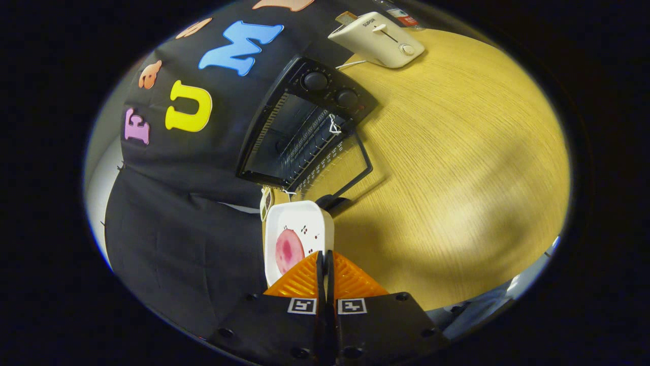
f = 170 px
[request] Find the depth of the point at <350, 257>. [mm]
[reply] 262 millimeters.
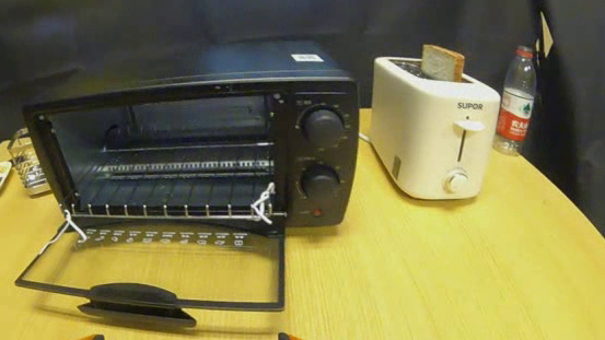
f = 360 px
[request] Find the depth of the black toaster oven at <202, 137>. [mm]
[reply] 505 millimeters.
